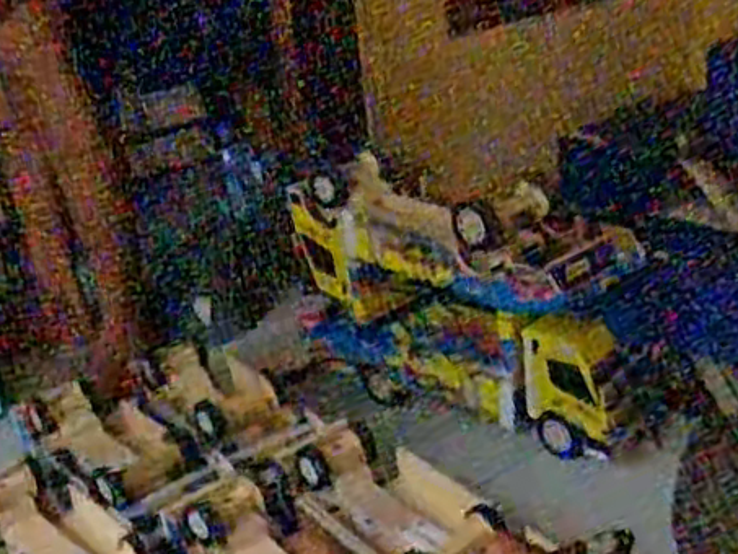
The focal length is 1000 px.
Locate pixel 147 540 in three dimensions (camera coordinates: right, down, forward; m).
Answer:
(-0.214, 0.255, 0.967)

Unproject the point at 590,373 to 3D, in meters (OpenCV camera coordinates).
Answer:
(0.256, 0.112, 1.167)

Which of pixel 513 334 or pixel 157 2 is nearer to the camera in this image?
pixel 513 334

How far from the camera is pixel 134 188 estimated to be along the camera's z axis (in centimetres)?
144.6

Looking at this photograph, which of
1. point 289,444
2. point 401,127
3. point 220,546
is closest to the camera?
point 220,546

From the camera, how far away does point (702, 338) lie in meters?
1.092

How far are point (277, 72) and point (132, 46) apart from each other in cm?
21.0

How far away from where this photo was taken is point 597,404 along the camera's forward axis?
1.171 metres

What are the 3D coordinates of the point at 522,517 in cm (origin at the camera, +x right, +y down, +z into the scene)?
(19.5, 30.6, 128.3)

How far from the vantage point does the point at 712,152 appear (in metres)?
1.143

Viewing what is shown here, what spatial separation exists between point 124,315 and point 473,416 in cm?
52.6

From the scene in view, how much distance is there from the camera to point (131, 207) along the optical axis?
1446mm

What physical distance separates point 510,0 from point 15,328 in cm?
81.2

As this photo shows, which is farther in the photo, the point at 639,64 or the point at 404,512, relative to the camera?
the point at 639,64

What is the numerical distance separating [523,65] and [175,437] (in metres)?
0.637

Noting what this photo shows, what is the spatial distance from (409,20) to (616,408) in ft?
1.872

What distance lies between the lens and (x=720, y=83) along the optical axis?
109.0 centimetres

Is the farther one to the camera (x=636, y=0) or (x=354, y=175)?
(x=354, y=175)

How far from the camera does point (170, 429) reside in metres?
1.163

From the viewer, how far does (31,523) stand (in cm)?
104.5

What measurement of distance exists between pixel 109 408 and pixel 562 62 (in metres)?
0.704

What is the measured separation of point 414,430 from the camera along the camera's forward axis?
1.342m

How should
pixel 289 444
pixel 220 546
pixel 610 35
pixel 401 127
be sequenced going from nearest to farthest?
pixel 220 546 < pixel 289 444 < pixel 610 35 < pixel 401 127
